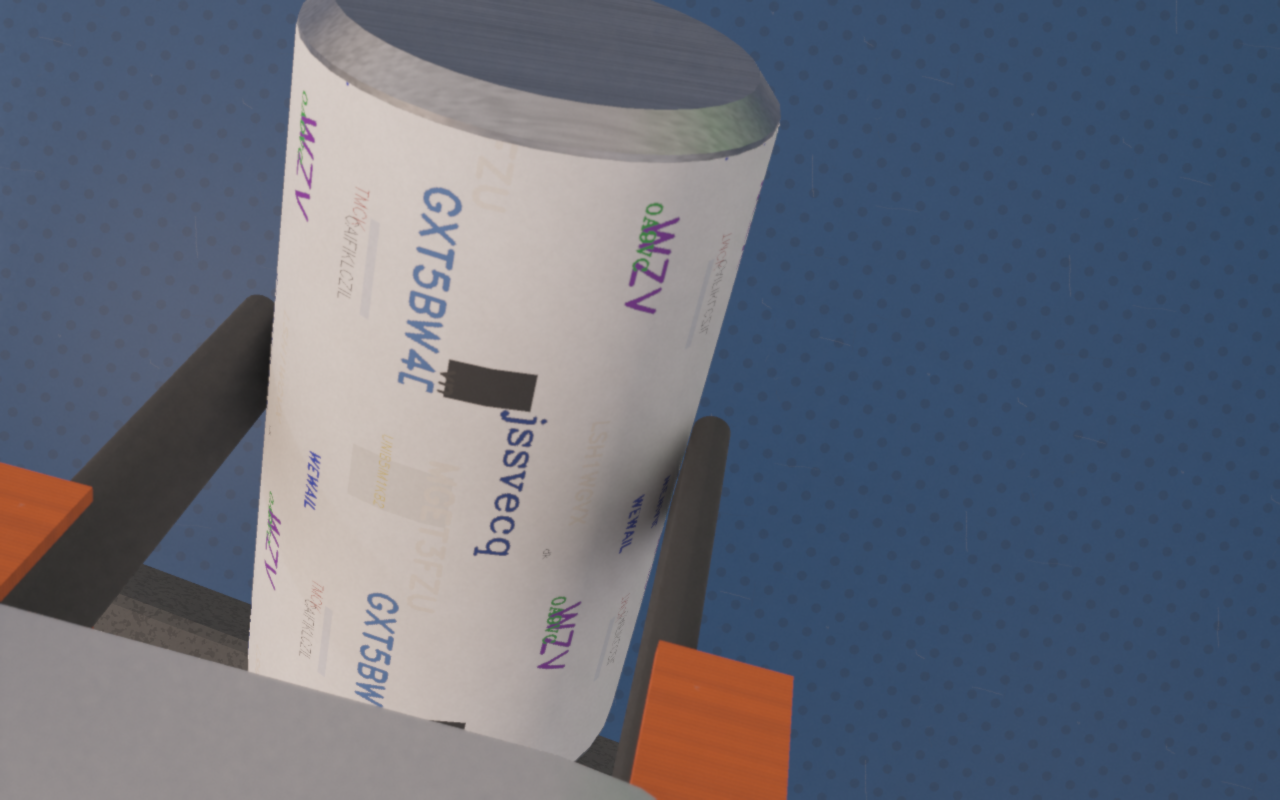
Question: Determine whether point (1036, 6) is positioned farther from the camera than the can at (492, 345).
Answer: yes

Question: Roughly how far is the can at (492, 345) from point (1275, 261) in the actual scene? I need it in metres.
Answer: 1.099 metres

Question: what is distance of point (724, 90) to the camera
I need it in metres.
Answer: 0.163 metres

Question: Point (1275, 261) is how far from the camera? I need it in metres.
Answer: 1.092 metres

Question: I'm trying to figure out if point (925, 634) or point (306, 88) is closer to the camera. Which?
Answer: point (306, 88)

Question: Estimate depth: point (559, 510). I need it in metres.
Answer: 0.176 metres

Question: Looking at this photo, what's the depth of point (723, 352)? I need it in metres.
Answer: 1.098 metres

